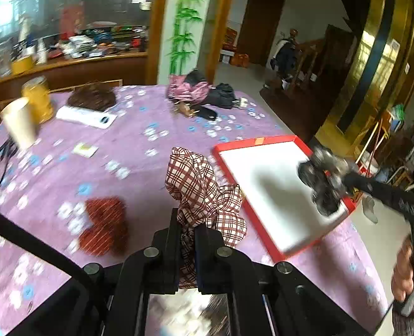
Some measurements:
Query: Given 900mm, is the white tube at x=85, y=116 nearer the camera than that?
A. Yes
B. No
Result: A
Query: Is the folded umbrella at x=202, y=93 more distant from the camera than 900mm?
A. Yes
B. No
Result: B
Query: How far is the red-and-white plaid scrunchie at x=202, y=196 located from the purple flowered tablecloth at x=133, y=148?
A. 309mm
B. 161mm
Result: A
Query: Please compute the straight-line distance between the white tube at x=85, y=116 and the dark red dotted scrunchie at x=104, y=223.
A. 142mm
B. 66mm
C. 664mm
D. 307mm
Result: D
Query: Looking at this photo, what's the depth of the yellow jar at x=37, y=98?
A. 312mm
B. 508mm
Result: A
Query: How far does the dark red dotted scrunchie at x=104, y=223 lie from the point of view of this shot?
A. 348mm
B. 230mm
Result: B
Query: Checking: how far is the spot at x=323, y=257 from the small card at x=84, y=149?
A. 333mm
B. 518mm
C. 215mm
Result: B
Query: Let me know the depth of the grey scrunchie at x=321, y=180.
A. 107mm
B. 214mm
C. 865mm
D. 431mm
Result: B
